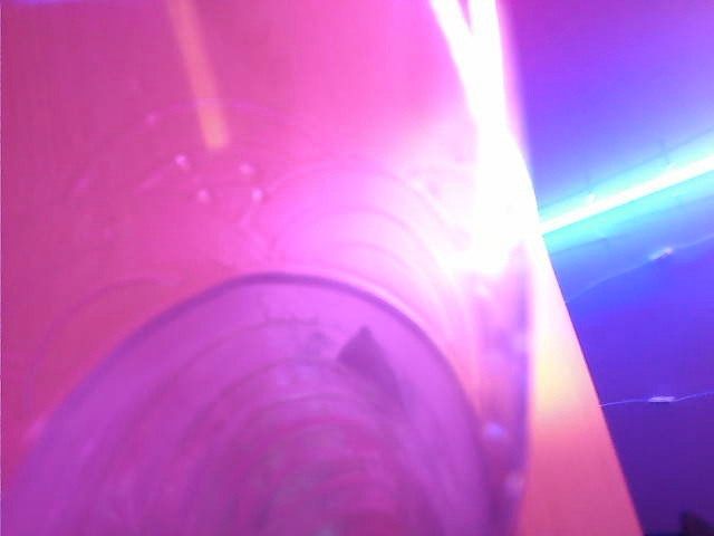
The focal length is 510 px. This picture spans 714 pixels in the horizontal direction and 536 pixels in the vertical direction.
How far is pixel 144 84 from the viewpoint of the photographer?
0.252 metres

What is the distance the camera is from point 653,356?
1533 millimetres

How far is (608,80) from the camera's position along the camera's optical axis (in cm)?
158.2

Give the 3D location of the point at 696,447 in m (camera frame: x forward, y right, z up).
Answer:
(1.456, 0.955, -0.518)

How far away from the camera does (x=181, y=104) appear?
265mm

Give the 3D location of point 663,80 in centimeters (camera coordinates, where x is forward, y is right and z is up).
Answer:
(147.1, 86.6, 53.5)

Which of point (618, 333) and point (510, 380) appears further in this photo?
point (618, 333)

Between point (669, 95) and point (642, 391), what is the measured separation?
876 millimetres

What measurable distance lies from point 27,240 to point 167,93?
108 millimetres

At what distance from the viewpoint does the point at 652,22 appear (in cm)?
148.2

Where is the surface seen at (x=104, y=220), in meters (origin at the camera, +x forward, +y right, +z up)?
(0.216, -0.110, 0.019)

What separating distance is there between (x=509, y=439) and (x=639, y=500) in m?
1.487

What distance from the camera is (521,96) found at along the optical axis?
178.4cm

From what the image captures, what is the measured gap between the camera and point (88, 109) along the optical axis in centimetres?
22.6

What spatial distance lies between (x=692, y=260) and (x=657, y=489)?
68.9 cm

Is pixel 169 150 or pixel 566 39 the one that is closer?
pixel 169 150

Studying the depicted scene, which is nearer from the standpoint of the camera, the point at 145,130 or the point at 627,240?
the point at 145,130

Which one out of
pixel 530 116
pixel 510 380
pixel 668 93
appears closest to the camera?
pixel 510 380

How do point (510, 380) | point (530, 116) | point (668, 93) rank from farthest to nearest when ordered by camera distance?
point (530, 116) > point (668, 93) > point (510, 380)

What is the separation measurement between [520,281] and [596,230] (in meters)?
1.291

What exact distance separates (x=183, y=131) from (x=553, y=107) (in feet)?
5.535

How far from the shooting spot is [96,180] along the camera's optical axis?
21.9 centimetres

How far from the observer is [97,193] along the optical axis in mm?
217
